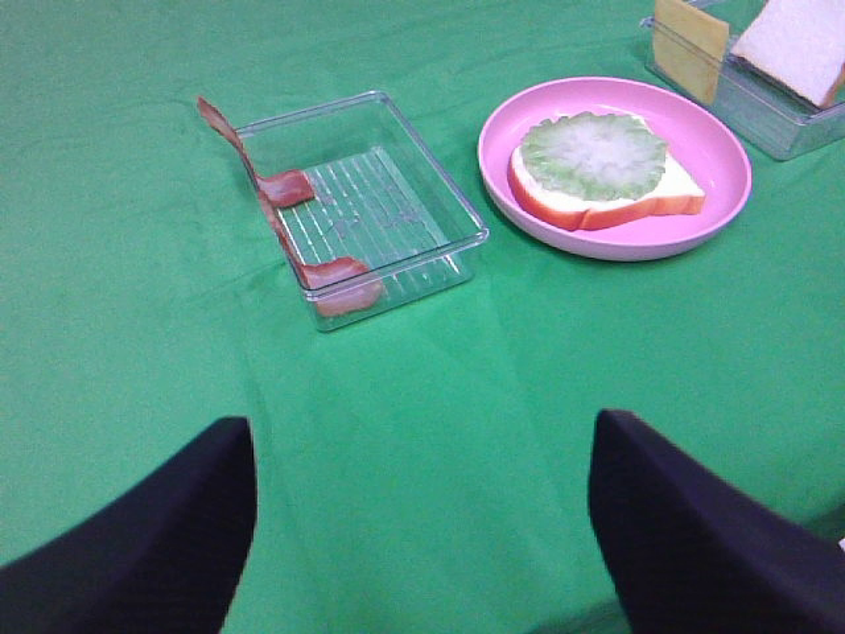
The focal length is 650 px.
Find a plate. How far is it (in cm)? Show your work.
Location: (700, 139)
Edges: (481, 169), (750, 169)
Apparent size = 750 - 481 = 269 px
Real size ~ 20.8 cm
Distance from the camera = focal length * real size / apparent size = 650 * 20.8 / 269 = 50.3 cm
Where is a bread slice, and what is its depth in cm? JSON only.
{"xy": [794, 42], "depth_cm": 60.8}
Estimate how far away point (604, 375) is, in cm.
42.0
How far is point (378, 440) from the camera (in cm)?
39.1
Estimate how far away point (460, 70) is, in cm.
65.6
